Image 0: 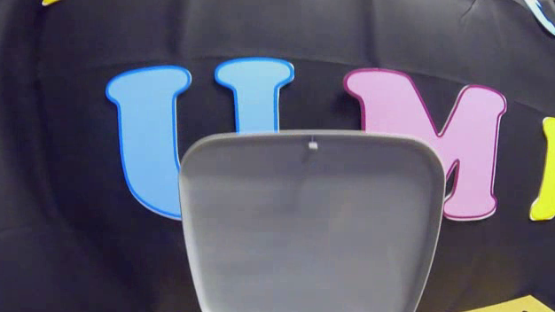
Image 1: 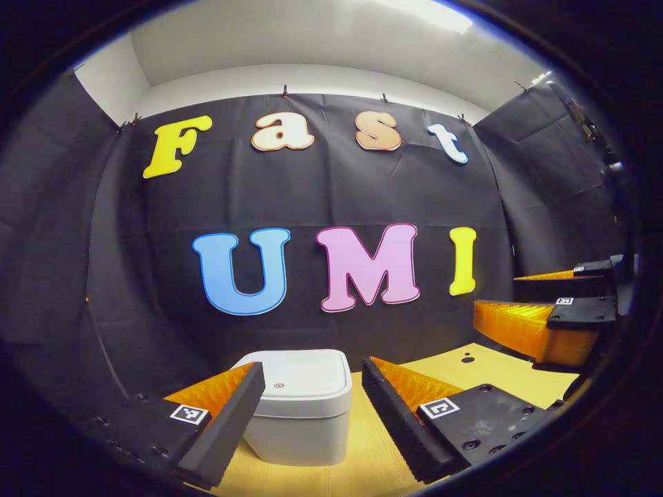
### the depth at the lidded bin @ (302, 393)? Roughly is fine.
237mm.

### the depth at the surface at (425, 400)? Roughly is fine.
74mm.

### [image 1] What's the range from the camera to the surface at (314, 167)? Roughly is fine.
711mm.

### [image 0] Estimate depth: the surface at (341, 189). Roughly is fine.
191mm.

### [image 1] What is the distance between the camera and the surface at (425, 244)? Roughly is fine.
748mm.

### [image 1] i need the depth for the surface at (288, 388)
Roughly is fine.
251mm.

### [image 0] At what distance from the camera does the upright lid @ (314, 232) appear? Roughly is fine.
198mm.

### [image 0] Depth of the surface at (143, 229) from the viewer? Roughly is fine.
476mm.

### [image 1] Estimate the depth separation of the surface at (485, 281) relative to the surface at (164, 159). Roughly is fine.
157mm.

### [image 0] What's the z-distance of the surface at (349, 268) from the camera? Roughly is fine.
200mm.

